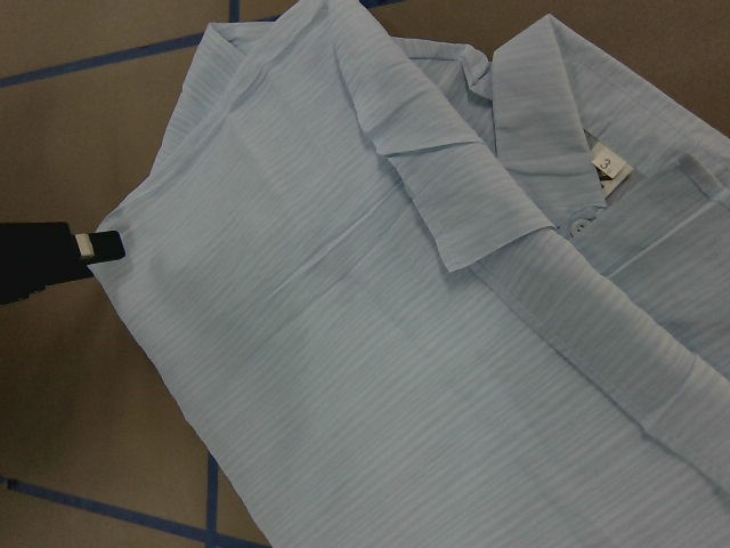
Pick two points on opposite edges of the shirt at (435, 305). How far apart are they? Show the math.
Physical size ≈ 31.9 cm
Edge pixels: (206, 443), (603, 204)
Apparent size = √((603 − 206)² + (443 − 204)²) = 463 px
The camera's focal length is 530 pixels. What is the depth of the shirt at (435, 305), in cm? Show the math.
Depth = focal length × physical size / apparent size = 530 × 31.9 / 463 = 36.5 cm
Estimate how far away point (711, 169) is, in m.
0.282
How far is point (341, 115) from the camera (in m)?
0.370
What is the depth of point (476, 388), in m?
0.325
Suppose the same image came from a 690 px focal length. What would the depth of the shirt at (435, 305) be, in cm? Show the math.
Depth = focal length × physical size / apparent size = 690 × 31.9 / 463 = 47.5 cm
